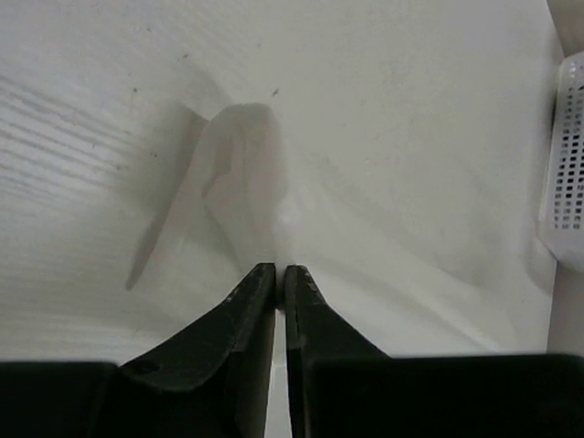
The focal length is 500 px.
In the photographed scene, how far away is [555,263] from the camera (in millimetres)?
779

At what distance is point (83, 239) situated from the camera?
0.168 meters

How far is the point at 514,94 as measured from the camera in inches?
21.74

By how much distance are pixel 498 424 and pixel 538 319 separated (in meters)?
0.776

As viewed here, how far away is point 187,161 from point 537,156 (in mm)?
579

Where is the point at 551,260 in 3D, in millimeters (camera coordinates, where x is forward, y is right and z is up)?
(752, 398, -64)

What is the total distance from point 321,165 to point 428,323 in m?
0.194

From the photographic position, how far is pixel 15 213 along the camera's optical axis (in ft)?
0.496

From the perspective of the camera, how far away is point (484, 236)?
0.498m

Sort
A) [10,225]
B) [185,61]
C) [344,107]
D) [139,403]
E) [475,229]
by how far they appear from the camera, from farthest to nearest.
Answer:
[475,229] > [344,107] > [185,61] > [10,225] > [139,403]

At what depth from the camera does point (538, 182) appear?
26.00 inches

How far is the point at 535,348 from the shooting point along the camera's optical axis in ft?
2.303

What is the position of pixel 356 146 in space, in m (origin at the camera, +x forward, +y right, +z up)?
(0.300, 0.039, 0.044)

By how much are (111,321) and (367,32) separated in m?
0.226

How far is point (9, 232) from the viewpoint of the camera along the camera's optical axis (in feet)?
0.492

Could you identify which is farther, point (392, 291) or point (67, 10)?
point (392, 291)

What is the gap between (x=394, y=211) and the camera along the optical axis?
0.342 m

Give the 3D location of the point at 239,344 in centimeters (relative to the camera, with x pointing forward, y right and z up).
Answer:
(9.0, -1.0, -2.3)

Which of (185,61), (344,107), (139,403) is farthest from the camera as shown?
(344,107)

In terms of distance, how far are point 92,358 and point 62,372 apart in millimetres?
155

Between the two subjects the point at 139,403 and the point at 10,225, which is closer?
the point at 139,403

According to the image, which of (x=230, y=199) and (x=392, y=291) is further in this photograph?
(x=392, y=291)

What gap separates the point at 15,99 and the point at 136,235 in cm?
6.1
